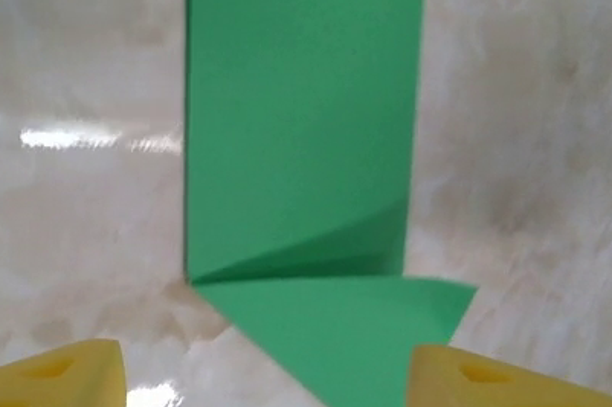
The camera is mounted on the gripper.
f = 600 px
### Please say whether the green paper at [304, 23] lies to the right of the robot's hand.
Yes

### What forward advance puts the fingertips level with the green paper at [304, 23], in cm? Write numbers in words.
Eleven centimetres

### Report the green paper at [304, 23]'s offset above or below the gripper's aim line in the tool frame. Report lengths in cm. Write numbers in words.
Up by three centimetres

